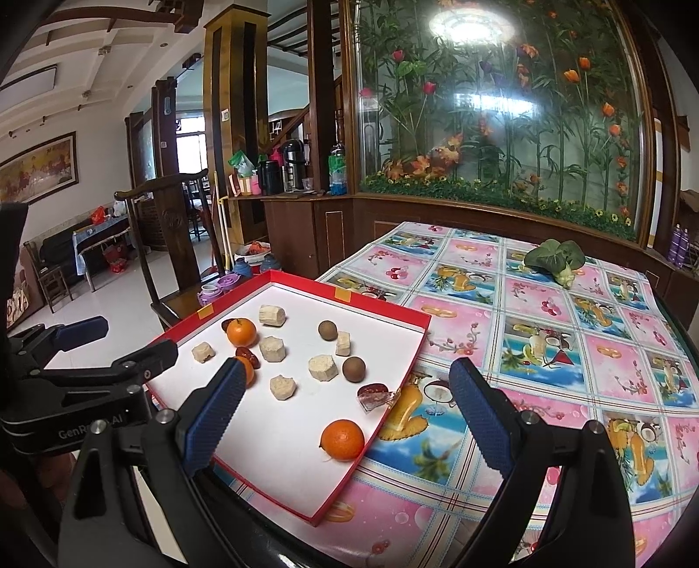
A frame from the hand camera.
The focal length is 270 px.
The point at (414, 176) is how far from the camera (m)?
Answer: 1.36 m.
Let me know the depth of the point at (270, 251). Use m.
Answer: 1.88 m.
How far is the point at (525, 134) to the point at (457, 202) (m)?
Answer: 0.56 m.
